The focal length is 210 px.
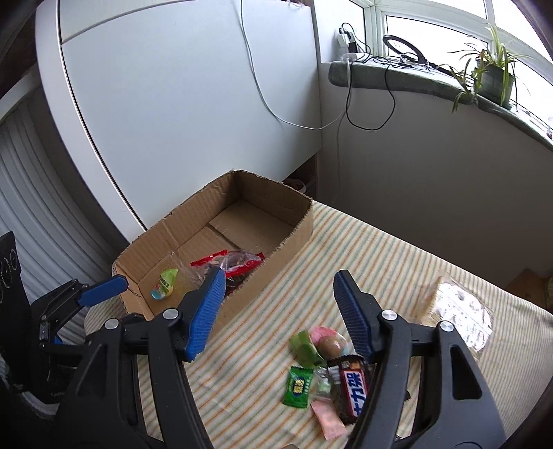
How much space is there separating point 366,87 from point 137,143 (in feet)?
1.889

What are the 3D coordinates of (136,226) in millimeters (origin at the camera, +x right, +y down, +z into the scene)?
(-249, 14, 314)

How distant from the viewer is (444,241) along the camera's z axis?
0.573 metres

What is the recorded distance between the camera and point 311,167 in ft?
2.638

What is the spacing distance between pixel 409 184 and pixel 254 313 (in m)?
0.590

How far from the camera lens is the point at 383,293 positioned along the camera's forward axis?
0.749 ft

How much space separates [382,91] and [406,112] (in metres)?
0.090

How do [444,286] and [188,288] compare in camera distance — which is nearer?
[444,286]

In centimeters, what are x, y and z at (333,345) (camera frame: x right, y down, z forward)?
(5.7, 13.0, 18.6)

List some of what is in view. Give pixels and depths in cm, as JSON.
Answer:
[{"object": "striped cloth", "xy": [397, 249], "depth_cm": 26.8}, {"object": "chocolate bar", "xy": [354, 389], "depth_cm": 14.3}]

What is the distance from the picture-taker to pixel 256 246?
301 mm

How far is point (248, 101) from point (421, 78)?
0.446 metres

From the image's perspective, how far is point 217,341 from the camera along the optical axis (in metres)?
0.211

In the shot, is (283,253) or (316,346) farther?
(283,253)

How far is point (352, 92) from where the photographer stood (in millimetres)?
519

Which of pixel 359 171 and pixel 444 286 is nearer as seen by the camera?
pixel 444 286

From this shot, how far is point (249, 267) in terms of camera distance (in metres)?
0.215

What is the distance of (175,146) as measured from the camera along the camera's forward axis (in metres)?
0.329
